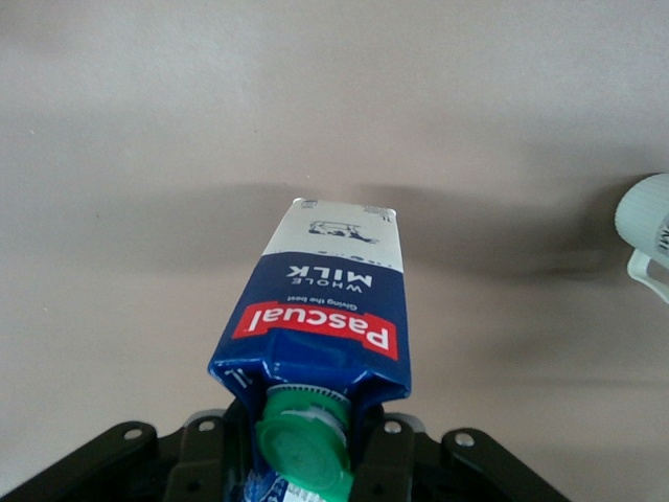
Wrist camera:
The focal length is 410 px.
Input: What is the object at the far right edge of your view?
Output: A white mug
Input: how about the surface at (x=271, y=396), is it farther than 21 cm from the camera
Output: No
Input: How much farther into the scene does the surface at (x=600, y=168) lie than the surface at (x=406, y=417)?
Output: 26.4 cm
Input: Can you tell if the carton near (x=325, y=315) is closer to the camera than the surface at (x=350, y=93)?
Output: Yes
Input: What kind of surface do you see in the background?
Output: A plain, light beige surface
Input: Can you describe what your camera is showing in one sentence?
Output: A blue and white Pascual whole milk carton with a green cap is between my black gripper fingers, with a white mug partly visible at the right edge, on a plain beige surface.
